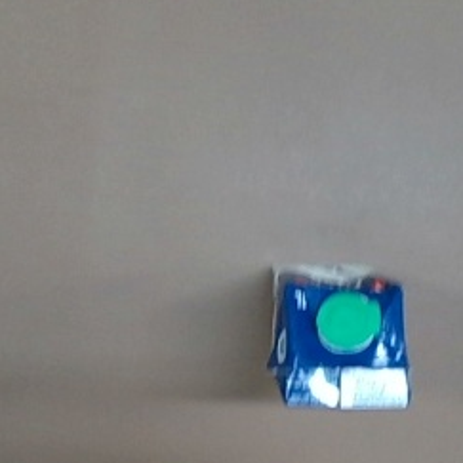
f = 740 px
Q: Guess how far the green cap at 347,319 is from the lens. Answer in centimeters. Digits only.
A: 41.1
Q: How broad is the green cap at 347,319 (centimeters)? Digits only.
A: 3.5
